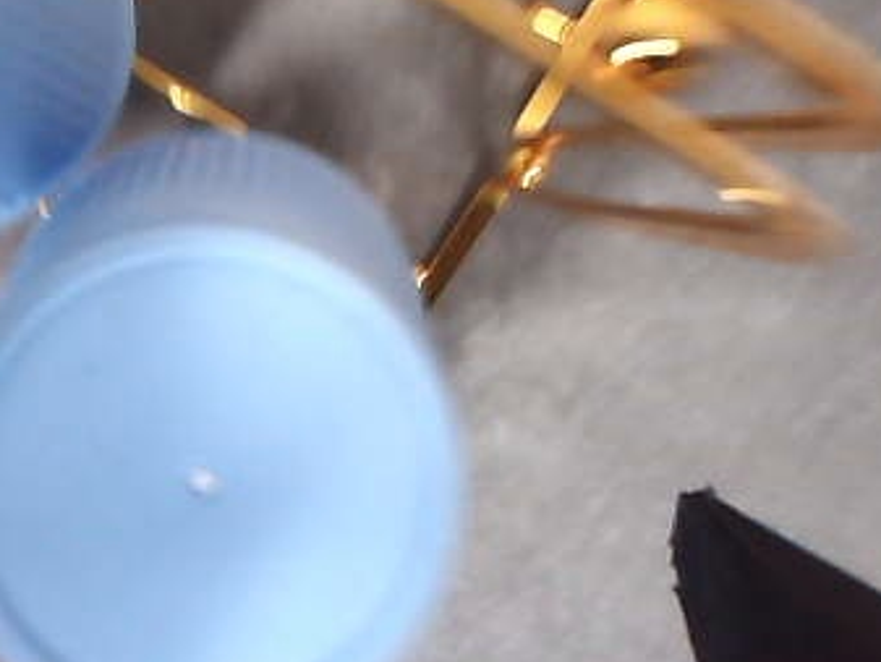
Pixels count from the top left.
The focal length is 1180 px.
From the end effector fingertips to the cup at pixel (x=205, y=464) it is 0.01 m.
